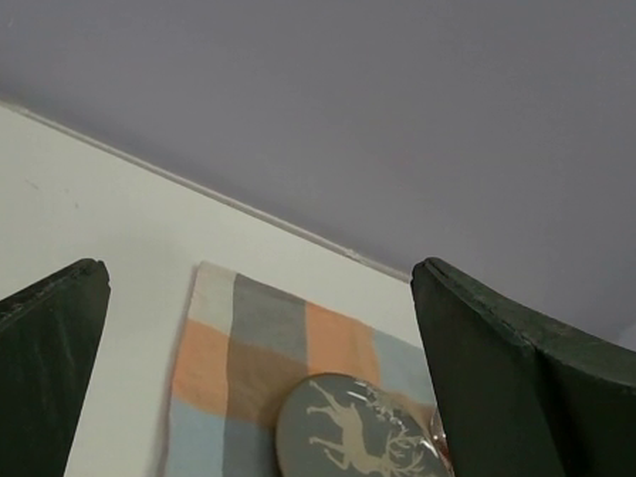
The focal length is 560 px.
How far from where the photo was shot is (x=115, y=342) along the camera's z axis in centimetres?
52.3

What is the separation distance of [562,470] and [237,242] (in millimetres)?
691

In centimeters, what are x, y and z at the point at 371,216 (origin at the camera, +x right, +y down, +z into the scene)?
(8.2, -3.5, 87.9)

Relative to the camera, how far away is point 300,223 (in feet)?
2.89

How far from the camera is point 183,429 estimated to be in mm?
495

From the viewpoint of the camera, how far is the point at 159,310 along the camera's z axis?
58.4 centimetres

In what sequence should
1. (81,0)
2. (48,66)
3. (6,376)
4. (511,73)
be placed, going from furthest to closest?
(511,73) > (48,66) > (81,0) > (6,376)

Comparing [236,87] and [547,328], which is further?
[236,87]

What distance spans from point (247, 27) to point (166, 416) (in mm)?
467

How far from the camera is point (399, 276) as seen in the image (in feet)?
3.06

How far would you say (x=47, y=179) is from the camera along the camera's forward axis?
63.6cm

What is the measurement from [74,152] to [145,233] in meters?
0.16

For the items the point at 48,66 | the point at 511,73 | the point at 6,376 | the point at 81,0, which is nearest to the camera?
the point at 6,376

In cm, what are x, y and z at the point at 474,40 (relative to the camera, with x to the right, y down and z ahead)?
(20.2, -25.5, 71.3)

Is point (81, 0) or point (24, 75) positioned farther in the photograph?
point (24, 75)

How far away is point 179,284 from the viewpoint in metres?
0.63

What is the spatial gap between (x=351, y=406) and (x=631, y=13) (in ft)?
1.95

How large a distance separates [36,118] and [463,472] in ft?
2.48

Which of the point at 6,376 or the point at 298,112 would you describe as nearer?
the point at 6,376

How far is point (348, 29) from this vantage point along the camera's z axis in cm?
69.4

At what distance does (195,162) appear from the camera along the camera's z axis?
2.624 feet

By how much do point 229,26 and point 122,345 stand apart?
408mm

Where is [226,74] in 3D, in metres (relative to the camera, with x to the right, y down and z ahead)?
(-0.122, -0.218, 0.719)
